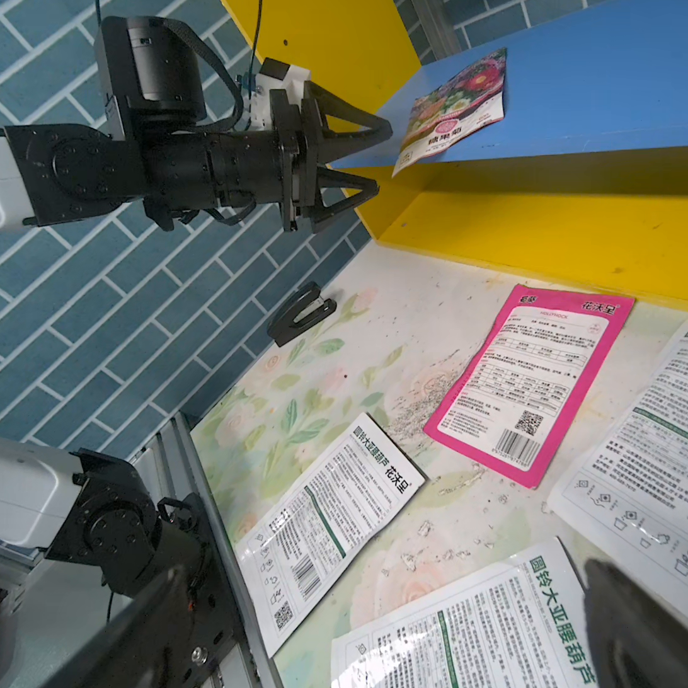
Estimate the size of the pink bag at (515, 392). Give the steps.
True size ≈ 17.0 cm
Opposite edges: (479, 462), (568, 292)
Apparent size = √((568 − 479)² + (462 − 292)²) = 192 px
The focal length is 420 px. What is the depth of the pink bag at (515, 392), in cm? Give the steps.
Depth = focal length × true size ÷ apparent size = 420 × 17.0 ÷ 192 = 37.2 cm
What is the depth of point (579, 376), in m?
0.33
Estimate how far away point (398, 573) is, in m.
0.32
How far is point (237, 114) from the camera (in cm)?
36.1
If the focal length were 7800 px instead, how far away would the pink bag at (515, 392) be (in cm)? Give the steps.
Depth = focal length × true size ÷ apparent size = 7800 × 17.0 ÷ 192 = 690.6 cm
